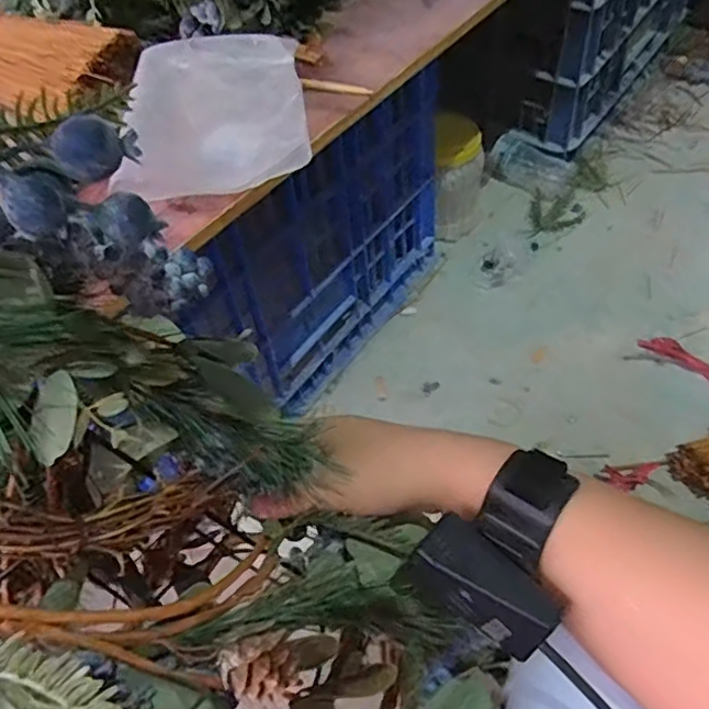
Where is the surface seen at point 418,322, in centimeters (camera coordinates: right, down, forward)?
(10.1, -5.1, 100.7)

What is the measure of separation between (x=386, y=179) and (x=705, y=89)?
1034mm

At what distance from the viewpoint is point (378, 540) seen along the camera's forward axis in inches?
13.87

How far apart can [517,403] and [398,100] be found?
0.433 meters

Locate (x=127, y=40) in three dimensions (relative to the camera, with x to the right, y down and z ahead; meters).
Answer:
(-0.216, -0.300, 0.614)

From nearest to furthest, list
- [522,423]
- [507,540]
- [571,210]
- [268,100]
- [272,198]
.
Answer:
[507,540] < [268,100] < [272,198] < [522,423] < [571,210]

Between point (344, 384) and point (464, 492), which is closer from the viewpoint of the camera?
point (464, 492)

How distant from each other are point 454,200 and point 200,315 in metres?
0.572

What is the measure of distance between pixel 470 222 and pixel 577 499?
34.99 inches

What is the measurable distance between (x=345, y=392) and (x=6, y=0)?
23.80 inches

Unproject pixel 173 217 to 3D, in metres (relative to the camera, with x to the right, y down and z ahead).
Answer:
(-0.144, -0.109, 0.514)

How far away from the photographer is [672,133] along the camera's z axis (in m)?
1.336

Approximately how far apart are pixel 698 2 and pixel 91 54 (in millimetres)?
1752

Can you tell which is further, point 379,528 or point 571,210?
point 571,210

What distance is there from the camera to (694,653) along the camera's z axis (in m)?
0.271

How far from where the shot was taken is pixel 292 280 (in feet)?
2.551

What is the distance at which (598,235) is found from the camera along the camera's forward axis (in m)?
1.127

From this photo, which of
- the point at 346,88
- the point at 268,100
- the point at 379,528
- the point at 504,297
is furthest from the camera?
the point at 504,297

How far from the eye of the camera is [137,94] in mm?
561

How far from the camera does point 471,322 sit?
3.310 ft

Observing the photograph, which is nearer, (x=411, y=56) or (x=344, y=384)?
(x=411, y=56)

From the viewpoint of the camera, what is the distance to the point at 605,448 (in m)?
0.844

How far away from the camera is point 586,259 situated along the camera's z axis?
1.081 m
